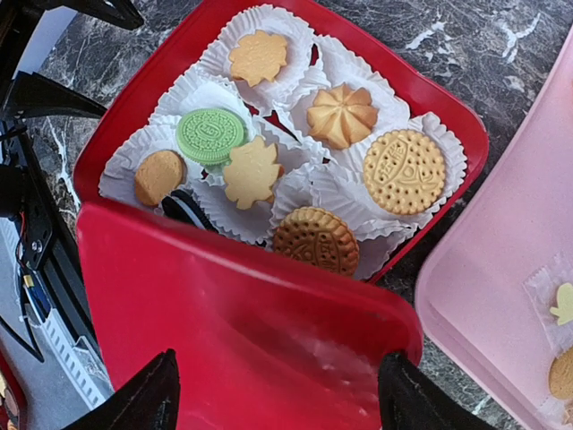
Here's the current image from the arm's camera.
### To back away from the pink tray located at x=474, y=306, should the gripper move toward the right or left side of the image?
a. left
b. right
a

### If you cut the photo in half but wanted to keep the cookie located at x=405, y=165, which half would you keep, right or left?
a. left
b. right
b

